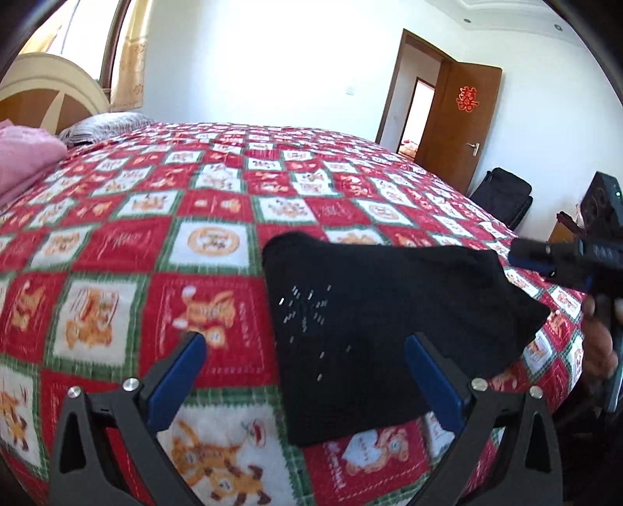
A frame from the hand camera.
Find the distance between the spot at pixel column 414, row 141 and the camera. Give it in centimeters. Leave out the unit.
399.9
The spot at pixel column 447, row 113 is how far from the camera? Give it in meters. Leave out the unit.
2.062
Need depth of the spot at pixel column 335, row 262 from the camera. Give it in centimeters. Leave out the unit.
19.1
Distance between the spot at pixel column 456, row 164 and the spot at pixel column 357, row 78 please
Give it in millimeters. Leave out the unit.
1446
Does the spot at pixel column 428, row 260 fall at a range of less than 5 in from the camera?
No
